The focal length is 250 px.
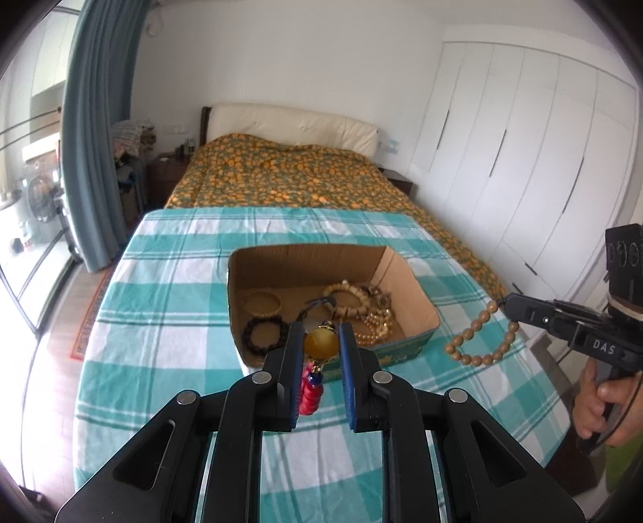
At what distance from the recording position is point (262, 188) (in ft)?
5.078

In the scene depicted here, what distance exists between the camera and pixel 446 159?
218.9cm

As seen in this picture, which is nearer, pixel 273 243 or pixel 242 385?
pixel 242 385

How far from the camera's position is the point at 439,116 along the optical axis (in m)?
2.164

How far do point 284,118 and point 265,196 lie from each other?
3.281 feet

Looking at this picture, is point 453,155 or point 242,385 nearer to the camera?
point 242,385

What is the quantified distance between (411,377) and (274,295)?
0.864 ft

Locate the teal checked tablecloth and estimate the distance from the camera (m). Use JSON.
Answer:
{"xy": [161, 322], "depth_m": 0.330}

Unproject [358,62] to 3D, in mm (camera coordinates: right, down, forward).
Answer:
(388, -2017, 1828)

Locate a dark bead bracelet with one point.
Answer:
(263,336)

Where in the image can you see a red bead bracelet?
(310, 396)

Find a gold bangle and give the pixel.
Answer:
[262, 304]

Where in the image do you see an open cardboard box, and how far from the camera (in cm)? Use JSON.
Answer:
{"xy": [306, 264], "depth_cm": 42.8}

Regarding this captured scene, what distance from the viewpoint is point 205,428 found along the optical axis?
0.061 meters

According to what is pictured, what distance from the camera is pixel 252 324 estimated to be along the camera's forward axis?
359mm

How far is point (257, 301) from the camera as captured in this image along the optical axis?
0.405 metres

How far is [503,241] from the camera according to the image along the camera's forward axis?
168.3 centimetres

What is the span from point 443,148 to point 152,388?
287.6 cm

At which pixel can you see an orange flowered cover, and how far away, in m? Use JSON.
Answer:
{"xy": [289, 177], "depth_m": 1.756}

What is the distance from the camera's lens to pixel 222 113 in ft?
5.739

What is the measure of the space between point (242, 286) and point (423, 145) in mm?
2863

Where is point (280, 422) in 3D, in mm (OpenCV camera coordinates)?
(-12, 48, 66)

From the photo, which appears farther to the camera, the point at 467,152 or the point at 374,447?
the point at 467,152
